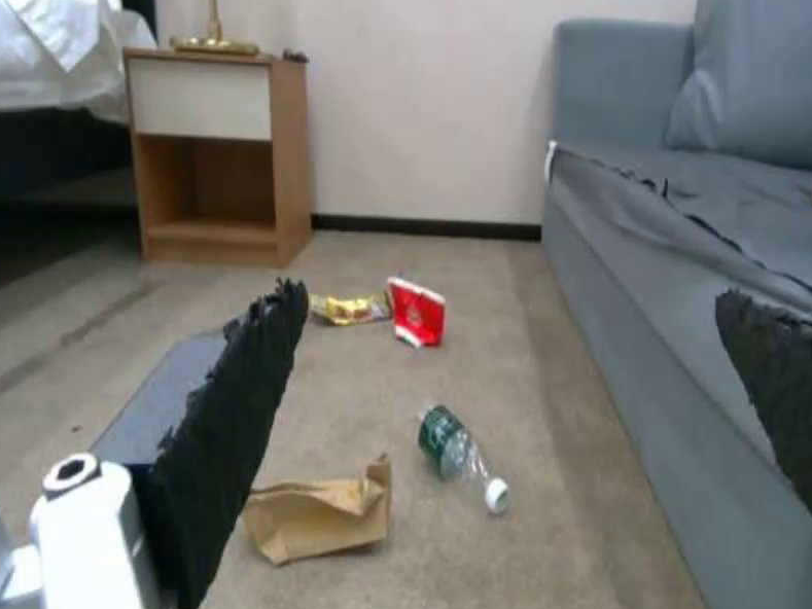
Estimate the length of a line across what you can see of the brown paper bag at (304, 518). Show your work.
Actual span ≈ 17.0 cm
Edge pixels: (248, 534), (390, 496)
Span in pixels = √((390 − 248)² + (534 − 496)²) = 147 px
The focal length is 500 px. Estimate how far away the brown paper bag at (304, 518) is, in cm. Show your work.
Depth = focal length × actual span ÷ span in pixels = 500 × 17.0 ÷ 147 = 57.8 cm
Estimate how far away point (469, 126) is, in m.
1.768
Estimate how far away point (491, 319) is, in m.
1.242
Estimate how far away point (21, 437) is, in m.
0.751
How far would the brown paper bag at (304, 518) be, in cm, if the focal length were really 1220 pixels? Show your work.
Depth = focal length × actual span ÷ span in pixels = 1220 × 17.0 ÷ 147 = 141.1 cm
